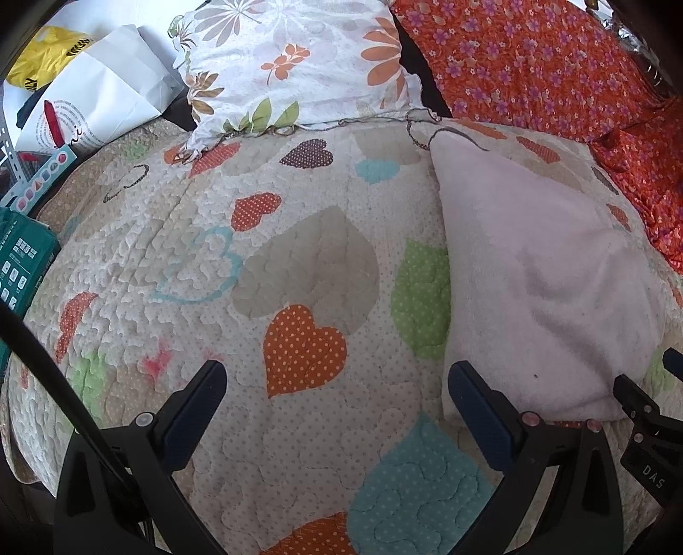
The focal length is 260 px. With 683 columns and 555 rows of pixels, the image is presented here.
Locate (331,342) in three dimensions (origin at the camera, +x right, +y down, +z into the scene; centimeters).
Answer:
(-0.4, 3.5, 16.2)

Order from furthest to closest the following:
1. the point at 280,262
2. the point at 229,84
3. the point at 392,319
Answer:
1. the point at 229,84
2. the point at 280,262
3. the point at 392,319

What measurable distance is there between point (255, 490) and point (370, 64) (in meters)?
0.505

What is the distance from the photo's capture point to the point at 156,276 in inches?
8.47

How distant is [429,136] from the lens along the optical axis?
1.070 ft

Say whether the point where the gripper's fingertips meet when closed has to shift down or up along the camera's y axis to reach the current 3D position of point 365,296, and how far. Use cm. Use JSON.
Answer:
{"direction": "up", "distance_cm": 2.8}

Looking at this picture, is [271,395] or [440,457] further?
[271,395]

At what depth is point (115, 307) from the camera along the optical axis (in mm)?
191

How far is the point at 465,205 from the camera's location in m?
0.165

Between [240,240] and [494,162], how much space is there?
0.268 metres

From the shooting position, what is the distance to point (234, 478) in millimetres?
110

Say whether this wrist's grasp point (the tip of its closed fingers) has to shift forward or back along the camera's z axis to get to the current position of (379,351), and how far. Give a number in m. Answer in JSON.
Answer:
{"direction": "forward", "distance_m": 0.024}

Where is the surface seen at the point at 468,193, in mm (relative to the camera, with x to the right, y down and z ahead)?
(97, -69, 170)

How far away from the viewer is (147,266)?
22.4 centimetres

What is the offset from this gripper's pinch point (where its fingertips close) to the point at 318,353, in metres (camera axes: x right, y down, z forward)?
(-0.012, 0.007, 0.027)

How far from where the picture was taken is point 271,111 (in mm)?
345

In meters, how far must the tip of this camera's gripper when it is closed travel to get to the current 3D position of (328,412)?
0.036

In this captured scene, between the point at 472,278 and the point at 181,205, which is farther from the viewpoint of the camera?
the point at 181,205

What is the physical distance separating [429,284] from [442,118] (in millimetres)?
379

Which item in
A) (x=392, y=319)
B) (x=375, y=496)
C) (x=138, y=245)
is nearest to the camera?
(x=375, y=496)

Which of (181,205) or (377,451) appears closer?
(377,451)

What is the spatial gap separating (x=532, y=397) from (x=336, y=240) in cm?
18.0

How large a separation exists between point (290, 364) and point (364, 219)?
0.463ft

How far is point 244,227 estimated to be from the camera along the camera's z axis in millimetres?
246

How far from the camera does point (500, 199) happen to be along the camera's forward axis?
0.161 meters

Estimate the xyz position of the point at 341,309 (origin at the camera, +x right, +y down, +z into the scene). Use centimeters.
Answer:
(0.3, 1.6, 17.5)

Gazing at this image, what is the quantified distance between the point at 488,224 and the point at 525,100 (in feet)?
1.636
